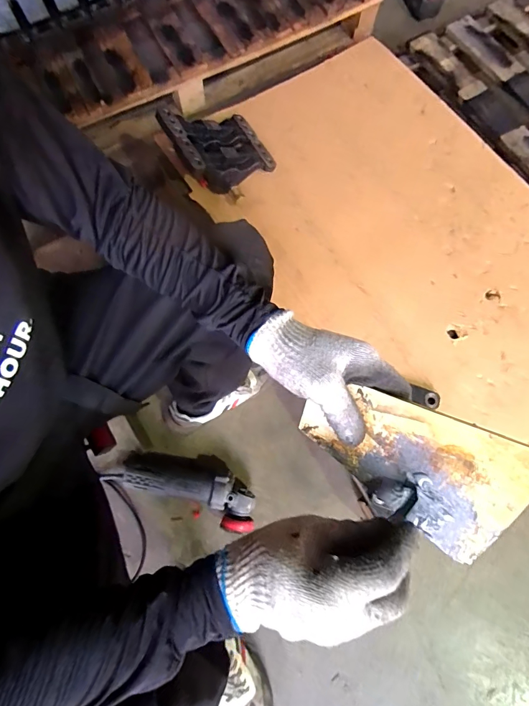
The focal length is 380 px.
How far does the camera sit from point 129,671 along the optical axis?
0.282m

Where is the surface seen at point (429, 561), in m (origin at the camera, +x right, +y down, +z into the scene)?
(0.316, 0.399, 0.734)

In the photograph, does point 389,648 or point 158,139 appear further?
point 158,139

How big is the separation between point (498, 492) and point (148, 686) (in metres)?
0.301

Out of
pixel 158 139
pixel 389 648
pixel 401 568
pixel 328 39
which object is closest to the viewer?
pixel 401 568

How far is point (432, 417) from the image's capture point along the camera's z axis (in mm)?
314

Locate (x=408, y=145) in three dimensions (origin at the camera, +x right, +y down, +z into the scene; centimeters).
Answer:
(32.8, -47.2, 87.4)

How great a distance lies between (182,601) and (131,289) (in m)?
0.322

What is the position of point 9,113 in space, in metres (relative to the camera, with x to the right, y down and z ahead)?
(-0.182, -0.171, 0.274)

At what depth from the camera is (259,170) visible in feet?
2.699

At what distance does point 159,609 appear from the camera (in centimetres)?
28.9

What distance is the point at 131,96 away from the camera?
3.111 ft

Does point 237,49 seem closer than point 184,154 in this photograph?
No

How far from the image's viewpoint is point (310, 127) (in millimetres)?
890

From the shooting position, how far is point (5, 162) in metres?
0.282

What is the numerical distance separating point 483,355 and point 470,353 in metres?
0.022

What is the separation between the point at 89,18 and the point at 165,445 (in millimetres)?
1115

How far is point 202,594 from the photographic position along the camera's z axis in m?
0.292

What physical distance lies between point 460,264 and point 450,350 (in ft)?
0.600

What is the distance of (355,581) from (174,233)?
330mm

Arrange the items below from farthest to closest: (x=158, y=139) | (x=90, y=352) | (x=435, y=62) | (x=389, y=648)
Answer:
(x=435, y=62) → (x=158, y=139) → (x=389, y=648) → (x=90, y=352)

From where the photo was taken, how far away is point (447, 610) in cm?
70.2

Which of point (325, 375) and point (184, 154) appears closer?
point (325, 375)
